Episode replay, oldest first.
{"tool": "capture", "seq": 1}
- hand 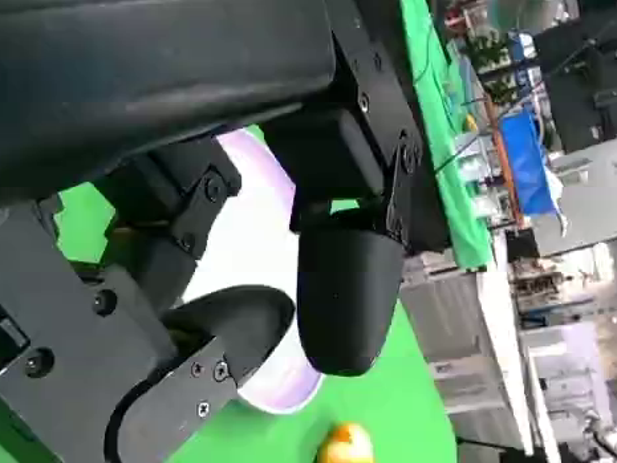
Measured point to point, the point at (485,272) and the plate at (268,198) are 959 mm apart.
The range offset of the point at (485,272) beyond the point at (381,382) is 701 mm.
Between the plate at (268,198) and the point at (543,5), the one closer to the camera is the plate at (268,198).
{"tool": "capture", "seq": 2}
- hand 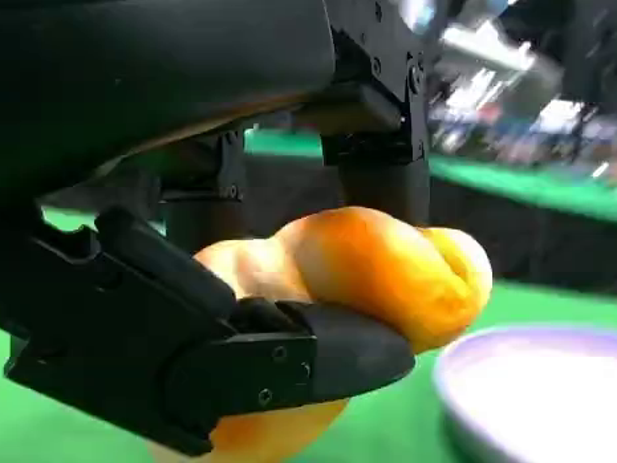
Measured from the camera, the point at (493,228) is 931 mm away.
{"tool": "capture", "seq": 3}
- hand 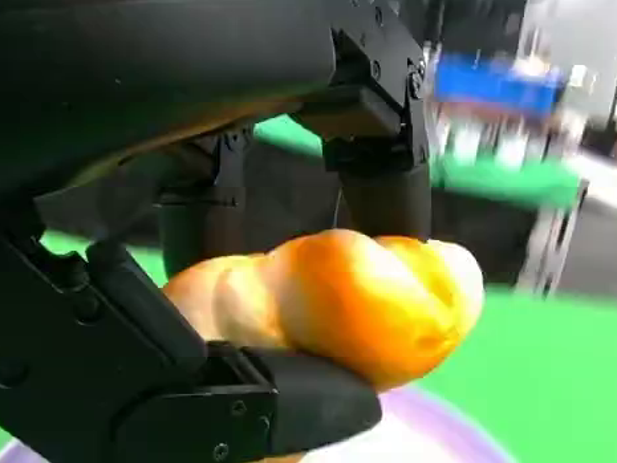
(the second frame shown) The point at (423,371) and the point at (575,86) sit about 2510 mm from each other.
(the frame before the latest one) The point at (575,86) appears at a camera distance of 2358 mm.
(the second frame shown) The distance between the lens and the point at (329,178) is 972 mm.
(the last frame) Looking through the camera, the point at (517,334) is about 391 mm away.
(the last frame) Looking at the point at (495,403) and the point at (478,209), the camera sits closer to the point at (495,403).
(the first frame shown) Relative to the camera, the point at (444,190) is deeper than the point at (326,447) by 728 mm.
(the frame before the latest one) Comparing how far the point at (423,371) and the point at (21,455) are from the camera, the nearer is the point at (21,455).
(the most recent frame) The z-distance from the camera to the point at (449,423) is 236 mm.
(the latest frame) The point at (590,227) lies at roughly 997 mm from the camera.
